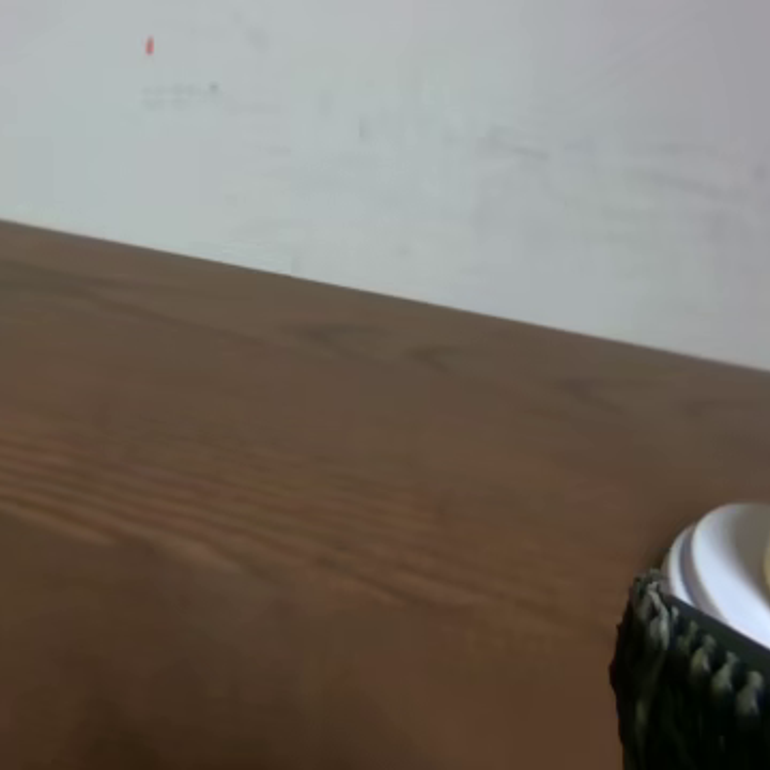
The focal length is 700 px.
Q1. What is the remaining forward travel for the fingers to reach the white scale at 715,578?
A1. 17.0 centimeters.

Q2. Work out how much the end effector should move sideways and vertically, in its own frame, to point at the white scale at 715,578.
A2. 18.8 centimeters to the right and 14.3 centimeters down.

